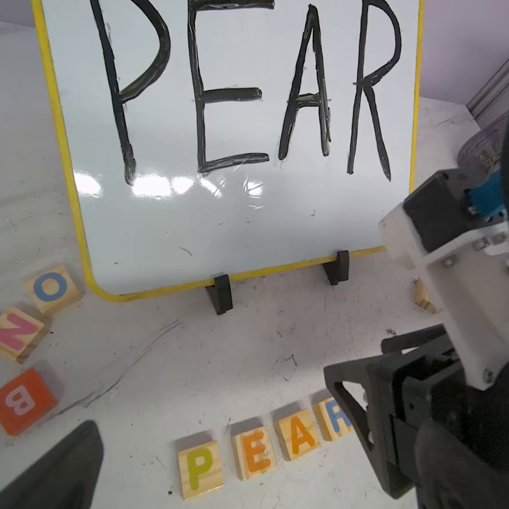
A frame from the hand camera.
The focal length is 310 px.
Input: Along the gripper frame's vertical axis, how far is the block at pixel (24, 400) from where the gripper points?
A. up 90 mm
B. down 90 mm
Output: B
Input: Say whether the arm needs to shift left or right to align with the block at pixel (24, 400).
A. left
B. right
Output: A
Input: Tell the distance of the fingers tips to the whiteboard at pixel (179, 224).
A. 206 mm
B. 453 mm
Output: A
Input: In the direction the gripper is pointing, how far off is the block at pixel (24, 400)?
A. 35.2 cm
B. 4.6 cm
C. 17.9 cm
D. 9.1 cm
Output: D
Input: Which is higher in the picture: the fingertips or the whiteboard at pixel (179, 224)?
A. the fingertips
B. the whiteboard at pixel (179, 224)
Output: B
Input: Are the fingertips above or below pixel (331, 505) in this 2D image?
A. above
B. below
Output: A
